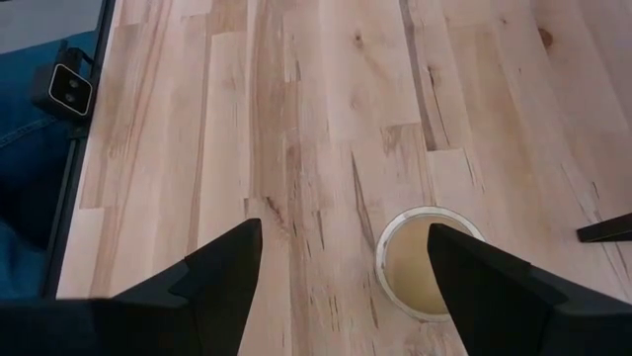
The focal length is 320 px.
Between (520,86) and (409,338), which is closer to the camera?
(409,338)

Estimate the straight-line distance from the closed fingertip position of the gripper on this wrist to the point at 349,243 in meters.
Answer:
0.178

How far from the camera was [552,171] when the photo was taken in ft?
0.913

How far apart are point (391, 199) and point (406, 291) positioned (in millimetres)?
137

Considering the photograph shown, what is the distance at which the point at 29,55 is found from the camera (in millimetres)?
555

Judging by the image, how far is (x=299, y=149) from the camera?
1.045 feet

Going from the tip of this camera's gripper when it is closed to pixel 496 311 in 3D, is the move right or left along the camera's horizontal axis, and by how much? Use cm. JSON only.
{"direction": "right", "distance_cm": 3.1}

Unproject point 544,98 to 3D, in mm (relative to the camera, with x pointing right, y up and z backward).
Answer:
(216, 78, -301)

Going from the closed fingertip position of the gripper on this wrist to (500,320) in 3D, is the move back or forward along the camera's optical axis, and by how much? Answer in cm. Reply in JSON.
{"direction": "back", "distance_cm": 3.7}

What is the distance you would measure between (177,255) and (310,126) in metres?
0.179

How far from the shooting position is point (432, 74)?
12.80 inches

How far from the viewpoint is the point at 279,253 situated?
0.288m

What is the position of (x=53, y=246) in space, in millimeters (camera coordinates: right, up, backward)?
(-265, -66, -319)

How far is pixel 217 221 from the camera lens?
0.306 m

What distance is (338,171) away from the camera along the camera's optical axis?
12.03 inches

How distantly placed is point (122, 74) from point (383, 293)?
0.381 meters

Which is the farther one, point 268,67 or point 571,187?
point 268,67

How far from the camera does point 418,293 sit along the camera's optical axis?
15.9cm

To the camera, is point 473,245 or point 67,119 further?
point 67,119

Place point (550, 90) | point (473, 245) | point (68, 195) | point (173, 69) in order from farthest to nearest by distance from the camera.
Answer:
point (173, 69)
point (68, 195)
point (550, 90)
point (473, 245)

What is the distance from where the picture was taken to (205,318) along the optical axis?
6.5cm

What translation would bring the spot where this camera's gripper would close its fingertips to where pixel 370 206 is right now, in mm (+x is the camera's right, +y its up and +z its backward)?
(38, -4, -181)

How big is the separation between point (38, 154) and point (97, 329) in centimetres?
67.5

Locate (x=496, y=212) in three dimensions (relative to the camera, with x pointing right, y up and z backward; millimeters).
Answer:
(154, -27, -274)

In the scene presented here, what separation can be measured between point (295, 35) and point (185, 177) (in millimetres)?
201

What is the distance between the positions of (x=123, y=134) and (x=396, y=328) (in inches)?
13.37

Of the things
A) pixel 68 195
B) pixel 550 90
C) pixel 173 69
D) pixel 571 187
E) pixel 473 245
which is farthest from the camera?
pixel 173 69
